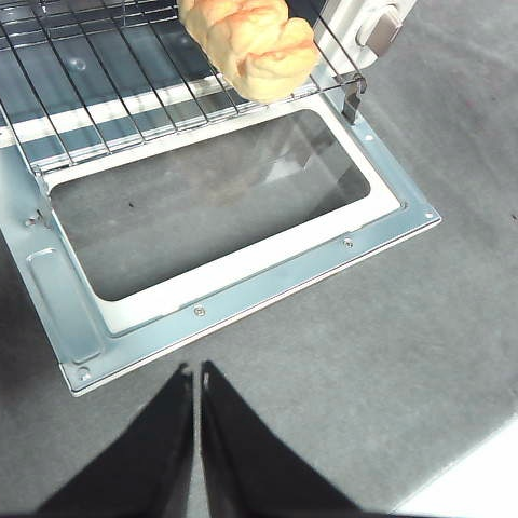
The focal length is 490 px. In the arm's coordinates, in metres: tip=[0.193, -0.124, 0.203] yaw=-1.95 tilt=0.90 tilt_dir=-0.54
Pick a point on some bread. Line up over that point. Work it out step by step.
Bread: at (262, 49)
Spot straight below the gripper: (140, 461)
Offset right in the picture ≈ 0.053 m
Offset up in the picture ≈ 0.217 m
Picture right, in the arm's axes = (cos(yaw), sin(yaw)) = (cos(-1.95), sin(-1.95)) = (-0.370, -0.929)
Picture up, in the arm's axes = (-sin(yaw), cos(yaw)) = (0.929, -0.370)
Move = offset right × picture right + offset up × picture up = 0.053 × (-0.370, -0.929) + 0.217 × (0.929, -0.370) = (0.182, -0.130) m
Goal = tip + move = (0.193, -0.124) + (0.182, -0.130) = (0.375, -0.254) m
Distance to move = √(0.182² + (-0.130)²) = 0.224 m
Already lined up (within 0.02 m)? 0.224 ≥ 0.02, so no
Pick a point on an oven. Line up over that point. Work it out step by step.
Oven: at (164, 204)
Spot straight below the gripper: (140, 461)
Offset right in the picture ≈ 0.008 m
Offset up in the picture ≈ 0.178 m
Picture right, in the arm's axes = (cos(yaw), sin(yaw)) = (cos(-1.95), sin(-1.95)) = (-0.370, -0.929)
Picture up, in the arm's axes = (-sin(yaw), cos(yaw)) = (0.929, -0.370)
Move = offset right × picture right + offset up × picture up = 0.008 × (-0.370, -0.929) + 0.178 × (0.929, -0.370) = (0.162, -0.073) m
Goal = tip + move = (0.193, -0.124) + (0.162, -0.073) = (0.355, -0.197) m
Distance to move = √(0.162² + (-0.073)²) = 0.178 m
Already lined up (within 0.02 m)? 0.178 ≥ 0.02, so no
